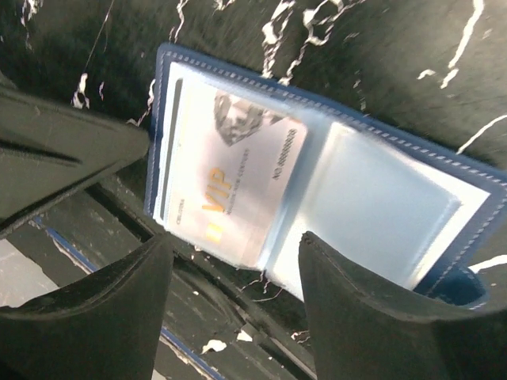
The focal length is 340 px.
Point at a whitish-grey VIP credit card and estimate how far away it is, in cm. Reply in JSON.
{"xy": [234, 150], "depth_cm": 15.8}
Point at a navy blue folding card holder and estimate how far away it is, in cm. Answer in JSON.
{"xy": [449, 283], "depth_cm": 16.1}
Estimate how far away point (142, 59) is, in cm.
16.9
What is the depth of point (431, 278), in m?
0.16
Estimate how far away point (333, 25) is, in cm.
13.1
